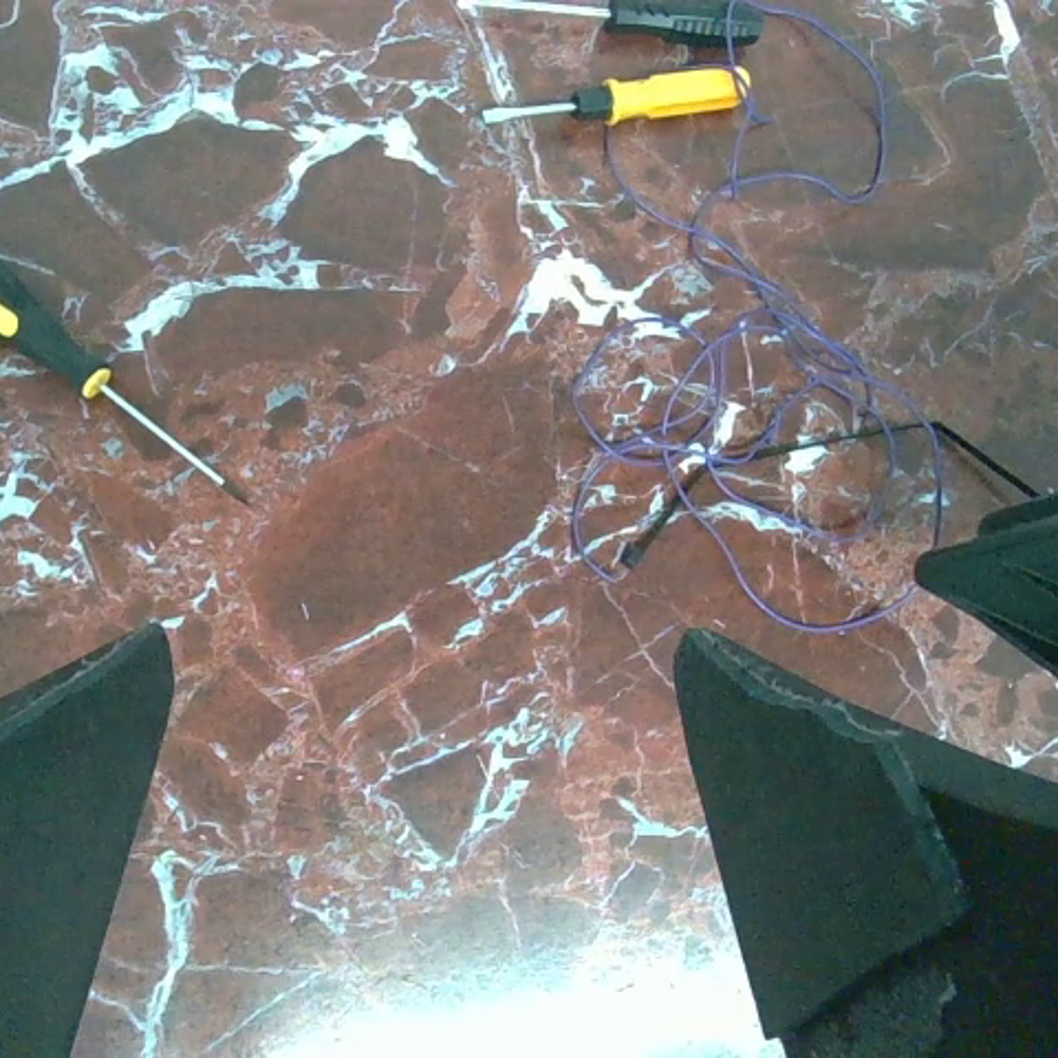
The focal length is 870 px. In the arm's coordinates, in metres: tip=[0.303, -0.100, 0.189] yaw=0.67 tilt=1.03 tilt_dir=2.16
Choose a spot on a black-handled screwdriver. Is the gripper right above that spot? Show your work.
Black-handled screwdriver: at (704, 31)
Going straight down, the gripper lands at: (344, 648)
Error right in the image ≈ 0.163 m
Error up in the image ≈ 0.287 m
Image right, in the arm's axes = (cos(yaw), sin(yaw)) = (cos(0.67), sin(0.67)) = (0.784, 0.621)
Image up, in the arm's axes = (-sin(yaw), cos(yaw)) = (-0.621, 0.784)
Move = error right × image right + error up × image up = 0.163 × (0.784, 0.621) + 0.287 × (-0.621, 0.784) = (-0.050, 0.326) m
Target = tip + move = (0.303, -0.100) + (-0.050, 0.326) = (0.253, 0.226) m
Length of the move = √((-0.050)² + 0.326²) = 0.330 m
Lined up (within 0.02 m)? 0.330 ≥ 0.02, so no
